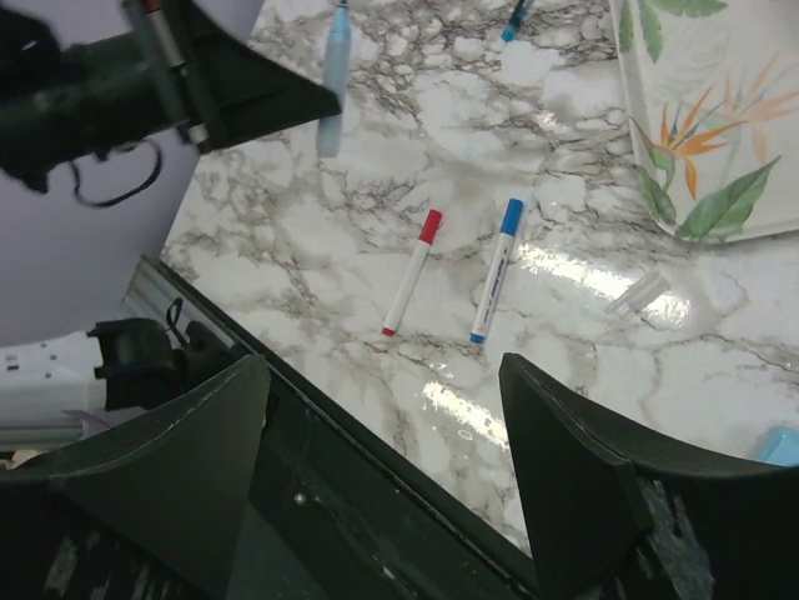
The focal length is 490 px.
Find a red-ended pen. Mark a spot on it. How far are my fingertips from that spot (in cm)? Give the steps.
Where the fingertips would meet: at (382, 367), depth ≈ 14.9 cm
Red-ended pen: at (433, 218), depth ≈ 44.8 cm
Forward = object depth − fingertip depth = 44.8 − 14.9 = 29.9 cm
Right of the fingertips ≈ 3.4 cm
Down from the fingertips ≈ -9.7 cm
Total distance = √(forward² + right² + down²) = √(29.9² + 3.4² + (-9.7)²) = 31.6 cm
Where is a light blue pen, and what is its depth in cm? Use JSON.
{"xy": [340, 40], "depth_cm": 32.4}
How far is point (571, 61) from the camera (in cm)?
40.6
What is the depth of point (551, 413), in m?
0.10
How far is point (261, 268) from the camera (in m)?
0.59
